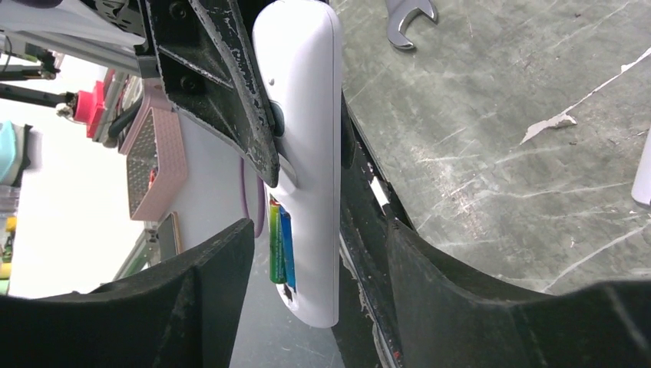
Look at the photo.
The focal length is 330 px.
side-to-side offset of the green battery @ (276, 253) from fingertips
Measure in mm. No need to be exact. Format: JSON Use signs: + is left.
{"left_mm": 19}
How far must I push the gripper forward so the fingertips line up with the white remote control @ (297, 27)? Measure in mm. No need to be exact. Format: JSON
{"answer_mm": 16}
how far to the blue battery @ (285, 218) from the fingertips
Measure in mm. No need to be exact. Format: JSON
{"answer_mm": 19}
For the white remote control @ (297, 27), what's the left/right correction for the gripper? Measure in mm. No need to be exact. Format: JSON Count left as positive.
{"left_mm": 4}
